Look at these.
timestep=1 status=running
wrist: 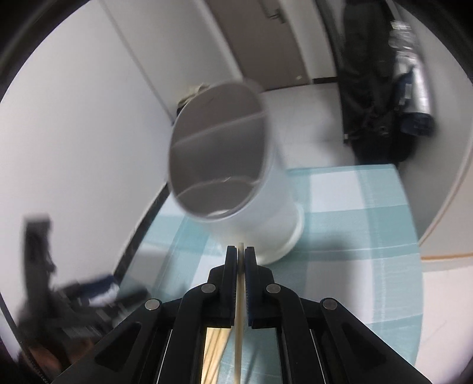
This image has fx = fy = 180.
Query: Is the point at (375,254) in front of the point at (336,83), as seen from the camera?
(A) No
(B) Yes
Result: B
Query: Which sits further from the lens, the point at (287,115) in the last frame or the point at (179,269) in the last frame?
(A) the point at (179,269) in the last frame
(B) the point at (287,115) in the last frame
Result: B
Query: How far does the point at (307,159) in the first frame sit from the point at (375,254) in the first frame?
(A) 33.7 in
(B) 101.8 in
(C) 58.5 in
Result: A
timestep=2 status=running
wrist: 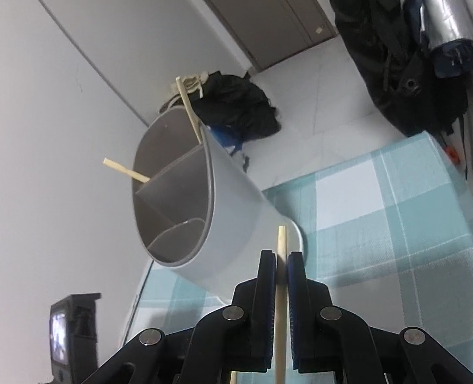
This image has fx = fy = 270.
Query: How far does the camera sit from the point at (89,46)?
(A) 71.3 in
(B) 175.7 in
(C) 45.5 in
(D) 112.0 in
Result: C
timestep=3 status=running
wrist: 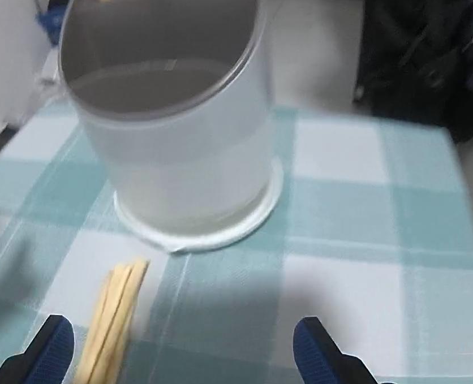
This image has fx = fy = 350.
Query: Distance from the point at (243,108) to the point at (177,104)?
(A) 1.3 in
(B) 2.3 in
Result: A
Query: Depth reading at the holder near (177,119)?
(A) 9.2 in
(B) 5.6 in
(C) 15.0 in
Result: B
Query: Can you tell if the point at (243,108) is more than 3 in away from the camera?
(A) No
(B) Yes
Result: B
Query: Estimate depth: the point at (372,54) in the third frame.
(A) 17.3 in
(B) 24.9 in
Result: A
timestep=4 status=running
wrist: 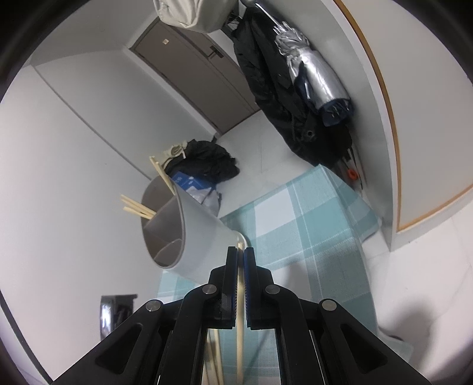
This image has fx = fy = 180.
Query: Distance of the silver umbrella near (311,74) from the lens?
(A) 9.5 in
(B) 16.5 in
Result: A
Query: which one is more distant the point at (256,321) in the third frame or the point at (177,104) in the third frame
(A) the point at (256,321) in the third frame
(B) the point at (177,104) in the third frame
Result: A
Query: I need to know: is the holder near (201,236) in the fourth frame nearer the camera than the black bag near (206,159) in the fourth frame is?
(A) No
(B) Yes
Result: B
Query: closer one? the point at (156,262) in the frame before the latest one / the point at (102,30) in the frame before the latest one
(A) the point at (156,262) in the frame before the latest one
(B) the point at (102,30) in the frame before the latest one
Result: B
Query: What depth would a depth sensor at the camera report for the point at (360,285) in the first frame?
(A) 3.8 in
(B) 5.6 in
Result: B
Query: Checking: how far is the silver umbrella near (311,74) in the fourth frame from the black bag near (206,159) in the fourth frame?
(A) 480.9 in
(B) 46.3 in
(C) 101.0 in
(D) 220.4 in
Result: B
